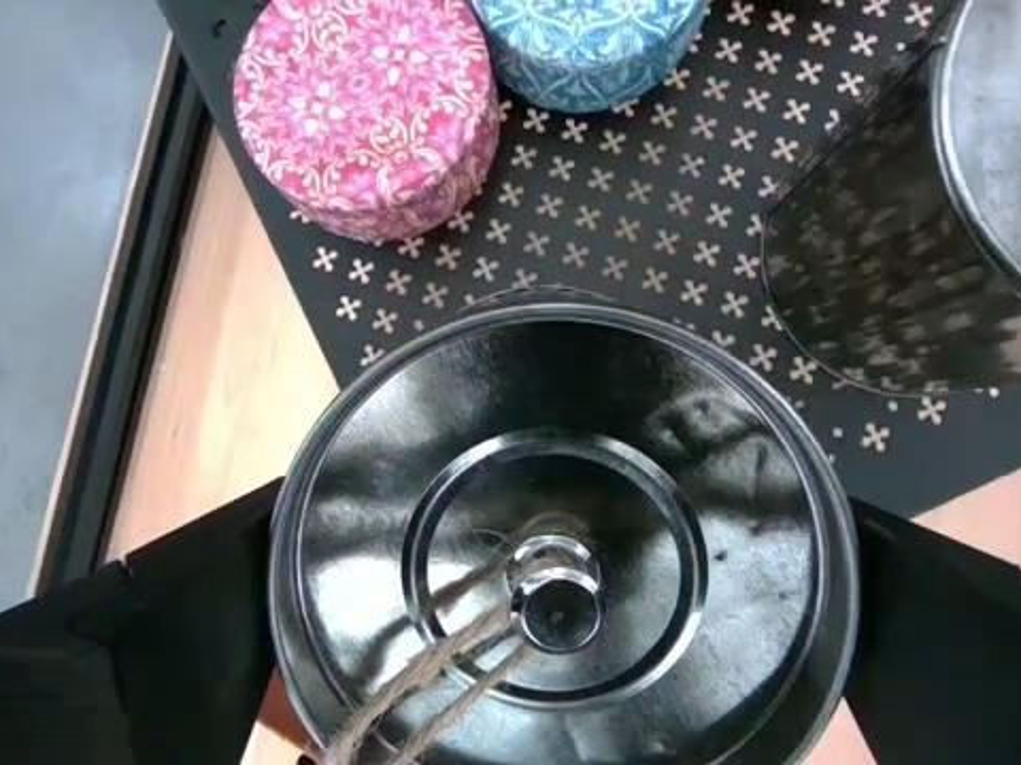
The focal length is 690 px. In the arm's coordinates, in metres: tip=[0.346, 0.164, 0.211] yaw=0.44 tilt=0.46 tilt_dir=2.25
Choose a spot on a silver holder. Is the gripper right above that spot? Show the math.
Silver holder: at (560, 564)
Spot straight below the gripper: (542, 509)
Offset right in the picture ≈ 0.003 m
Offset up in the picture ≈ -0.005 m
Picture right, in the arm's axes = (cos(yaw), sin(yaw)) = (cos(0.44), sin(0.44)) = (0.905, 0.426)
Picture up, in the arm's axes = (-sin(yaw), cos(yaw)) = (-0.426, 0.905)
Move = offset right · picture right + offset up · picture up = 0.003 · (0.905, 0.426) + (-0.005) · (-0.426, 0.905) = (0.005, -0.003) m
Target = tip + move = (0.346, 0.164) + (0.005, -0.003) = (0.351, 0.161) m
Distance to move = √(0.005² + (-0.003)²) = 0.006 m
Lined up (within 0.02 m)? 0.006 < 0.02, so yes
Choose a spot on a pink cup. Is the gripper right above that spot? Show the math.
Pink cup: at (366, 107)
Spot straight below the gripper: (542, 509)
Offset right in the picture ≈ -0.040 m
Offset up in the picture ≈ 0.089 m
Picture right, in the arm's axes = (cos(yaw), sin(yaw)) = (cos(0.44), sin(0.44)) = (0.905, 0.426)
Picture up, in the arm's axes = (-sin(yaw), cos(yaw)) = (-0.426, 0.905)
Move = offset right · picture right + offset up · picture up = -0.040 · (0.905, 0.426) + 0.089 · (-0.426, 0.905) = (-0.074, 0.064) m
Target = tip + move = (0.346, 0.164) + (-0.074, 0.064) = (0.272, 0.228) m
Distance to move = √((-0.074)² + 0.064²) = 0.098 m
Lined up (within 0.02 m)? 0.098 ≥ 0.02, so no
